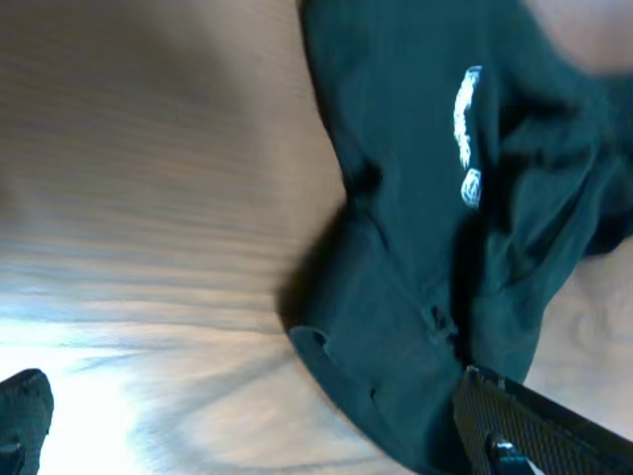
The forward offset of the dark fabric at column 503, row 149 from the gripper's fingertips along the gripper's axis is 0.23m.
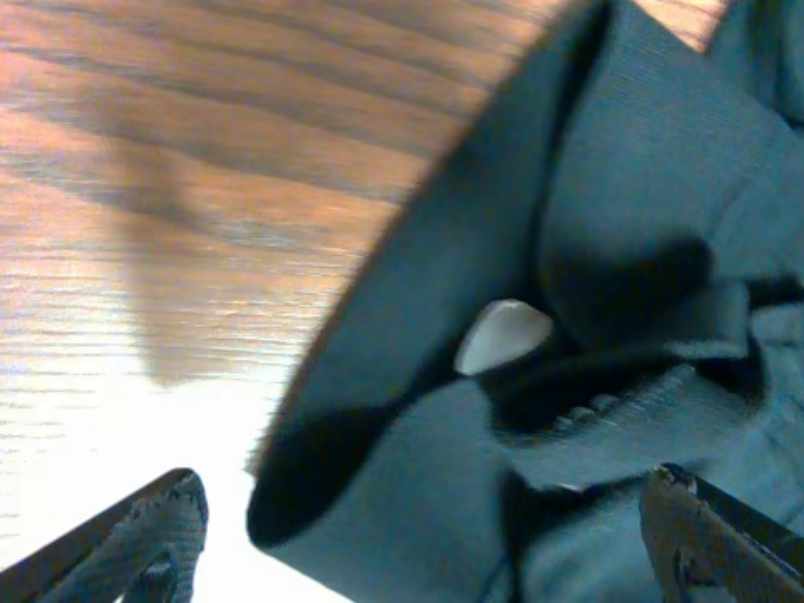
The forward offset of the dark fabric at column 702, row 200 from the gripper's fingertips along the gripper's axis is 0.11m.
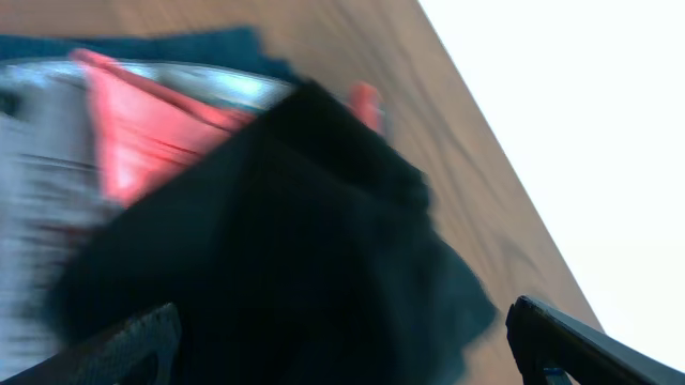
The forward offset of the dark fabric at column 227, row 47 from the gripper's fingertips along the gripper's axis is 0.29m.
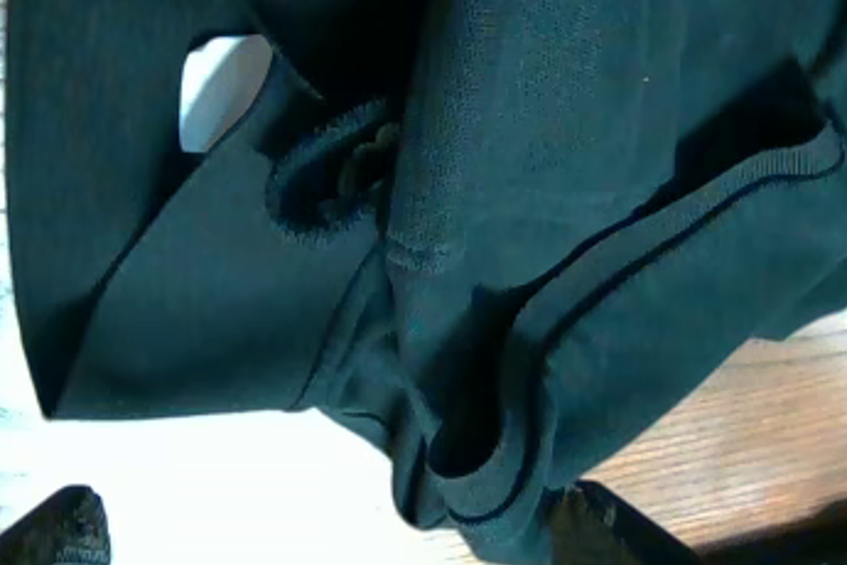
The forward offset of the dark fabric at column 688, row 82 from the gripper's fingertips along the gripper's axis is 0.15m.
